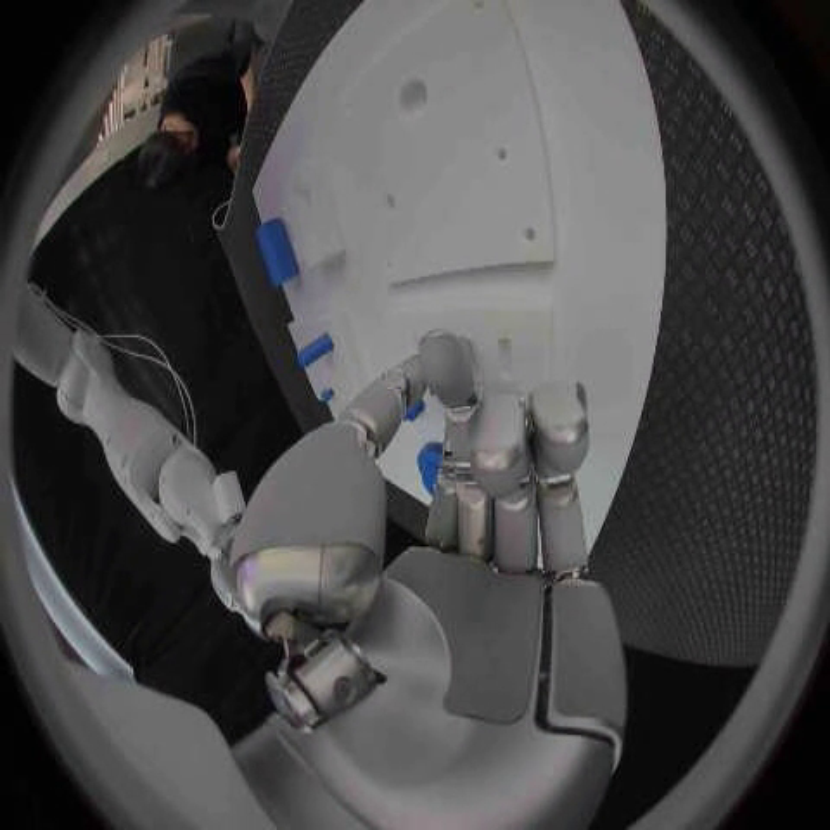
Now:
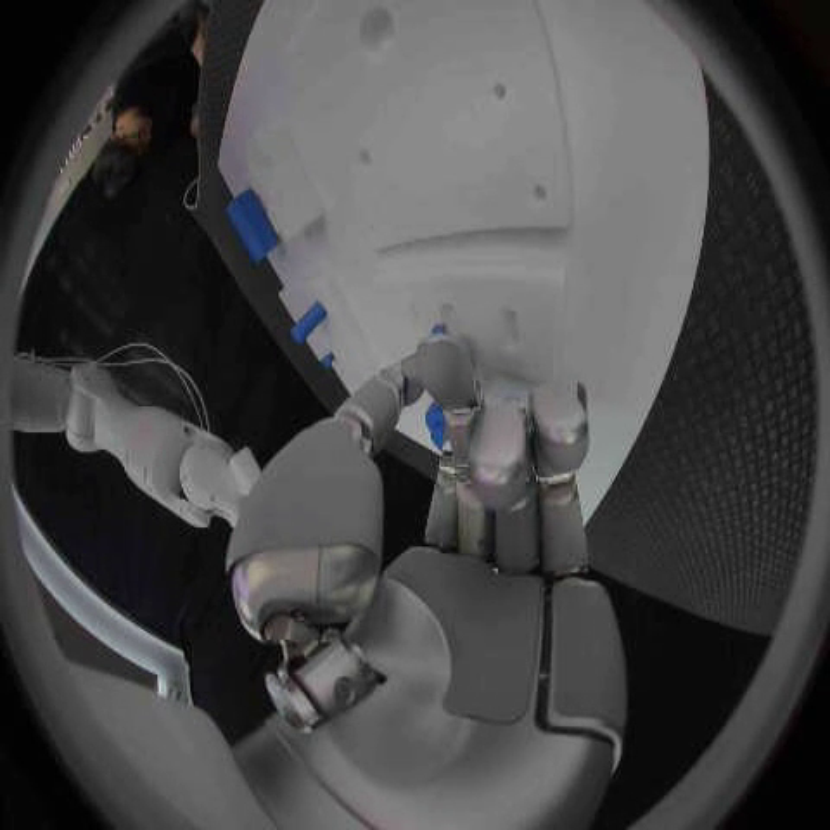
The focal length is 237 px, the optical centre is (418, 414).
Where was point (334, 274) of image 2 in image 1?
[346, 308]
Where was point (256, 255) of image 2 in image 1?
[274, 281]
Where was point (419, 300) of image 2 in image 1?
[423, 332]
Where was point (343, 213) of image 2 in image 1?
[363, 250]
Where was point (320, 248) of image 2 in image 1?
[336, 282]
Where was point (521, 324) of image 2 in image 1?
[514, 352]
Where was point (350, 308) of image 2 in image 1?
[356, 344]
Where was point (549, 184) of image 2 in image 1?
[538, 227]
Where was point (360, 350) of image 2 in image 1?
[360, 386]
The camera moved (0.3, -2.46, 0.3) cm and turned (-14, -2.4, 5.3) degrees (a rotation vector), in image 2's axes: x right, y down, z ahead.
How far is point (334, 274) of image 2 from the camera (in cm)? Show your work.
Match in image 1: (346, 308)
Lens distortion: too large to triangulate
Depth ≈ 18.1 cm
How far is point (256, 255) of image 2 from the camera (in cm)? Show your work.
Match in image 1: (274, 281)
Lens distortion: too large to triangulate
Depth ≈ 18.3 cm
